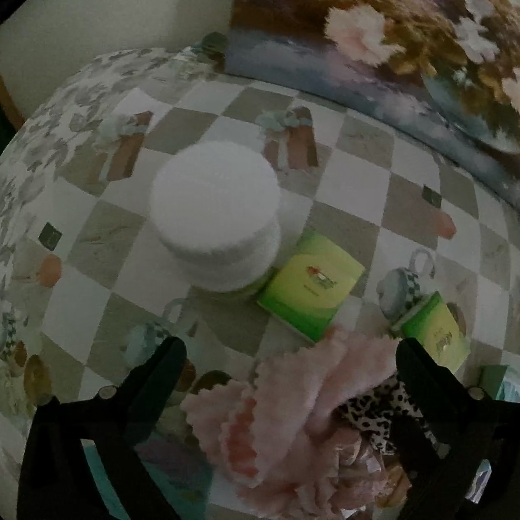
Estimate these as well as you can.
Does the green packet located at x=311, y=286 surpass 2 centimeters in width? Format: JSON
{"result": true}

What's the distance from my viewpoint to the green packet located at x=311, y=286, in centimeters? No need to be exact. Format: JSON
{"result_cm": 16}

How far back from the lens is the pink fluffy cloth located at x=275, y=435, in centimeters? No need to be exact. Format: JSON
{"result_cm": 12}

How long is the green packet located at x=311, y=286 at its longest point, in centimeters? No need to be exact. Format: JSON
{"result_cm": 6}

